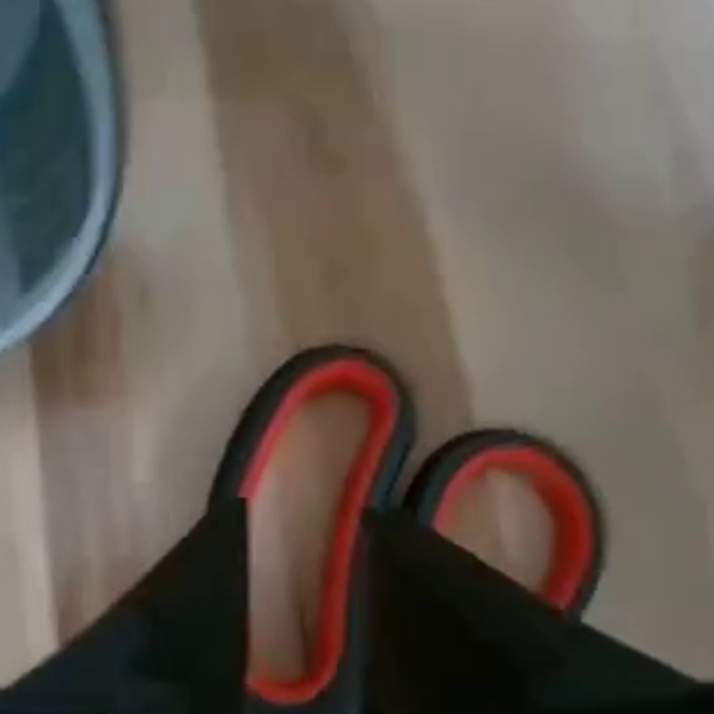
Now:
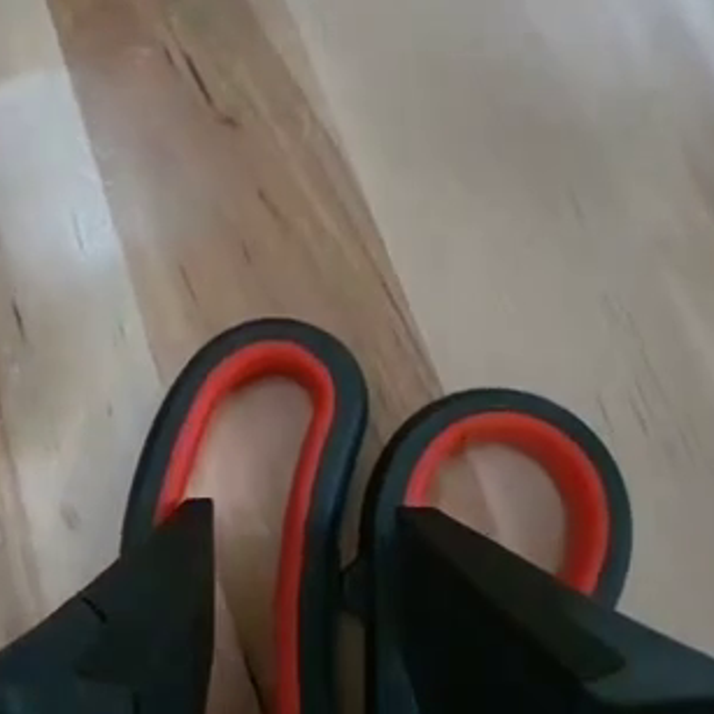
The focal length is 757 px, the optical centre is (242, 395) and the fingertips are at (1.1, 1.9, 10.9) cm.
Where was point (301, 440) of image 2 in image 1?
[359, 446]
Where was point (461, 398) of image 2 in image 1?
[489, 433]
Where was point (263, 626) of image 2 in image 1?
[312, 585]
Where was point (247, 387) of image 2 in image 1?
[322, 396]
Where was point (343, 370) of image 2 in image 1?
[398, 399]
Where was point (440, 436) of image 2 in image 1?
[470, 461]
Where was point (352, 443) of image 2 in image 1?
[401, 455]
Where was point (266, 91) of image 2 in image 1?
[368, 146]
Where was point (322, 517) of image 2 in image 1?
[371, 507]
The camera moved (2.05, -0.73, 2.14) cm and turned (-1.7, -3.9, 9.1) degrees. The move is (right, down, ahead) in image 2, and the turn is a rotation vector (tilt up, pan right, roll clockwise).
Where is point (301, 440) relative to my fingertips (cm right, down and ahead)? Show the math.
Match in image 1: (359, 446)
Lens distortion: small
Without the rotation = (359, 446) rotated by (1.7, 3.9, -9.1) degrees = (417, 401)
Disparity in x = 417 - 301 = 116 px
Pixels from centre = 417 - 242 = 175 px
Depth = (focal length * move right - pixels from centre * move ahead) / disparity = (757 * 2.05 - 175 * 2.14) / 116 = (1551.85 - 374.5) / 116 = 1177.35 / 116 = 10.1 cm
Right of the camera = (x - centre x) * depth / focal length = (301 - 242) * 10.1 / 757 = 0.8 cm
Down from the camera = (y - centre y) * depth / focal length = (440 - 395) * 10.1 / 757 = 0.6 cm
From the fingertips = (right, down, depth) - fingertips = (0.8, 0.6, 10.1) - (1.1, 1.9, 10.9) = (-0.3, -1.3, -0.8) cm
Between the fingers? maybe
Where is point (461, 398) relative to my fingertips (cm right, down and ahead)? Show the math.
Match in image 1: (489, 433)
Lens distortion: small
Without the rotation = (489, 433) rotated by (1.7, 3.9, -9.1) degrees = (548, 367)
Disparity in x = 548 - 461 = 87 px
Pixels from centre = 548 - 242 = 306 px
Depth = (focal length * move right - pixels from centre * move ahead) / disparity = (757 * 2.05 - 306 * 2.14) / 87 = (1551.85 - 654.84) / 87 = 897.01 / 87 = 10.3 cm
Right of the camera = (x - centre x) * depth / focal length = (461 - 242) * 10.3 / 757 = 3.0 cm
Down from the camera = (y - centre y) * depth / focal length = (398 - 395) * 10.3 / 757 = 0.0 cm
From the fingertips = (right, down, depth) - fingertips = (3.0, 0.0, 10.3) - (1.1, 1.9, 10.9) = (1.9, -1.9, -0.6) cm
Between the fingers? no
